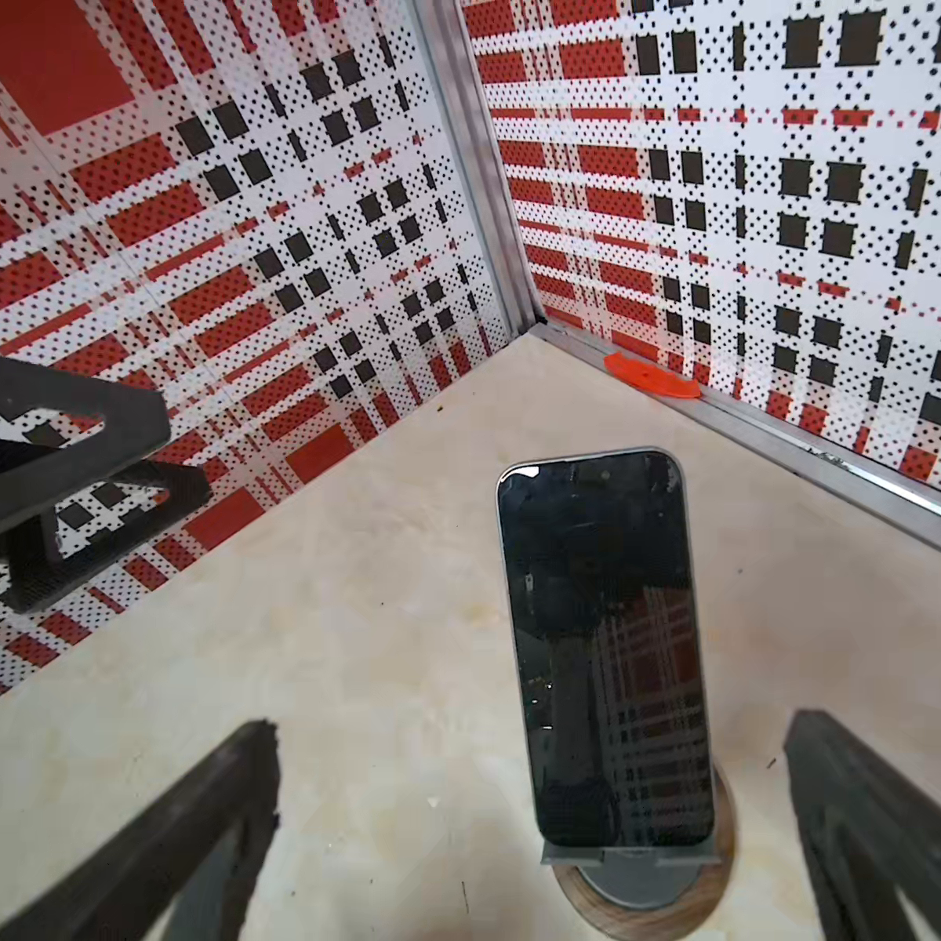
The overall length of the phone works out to 146 mm.
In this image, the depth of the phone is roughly 199 mm.
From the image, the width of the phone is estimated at 69 mm.
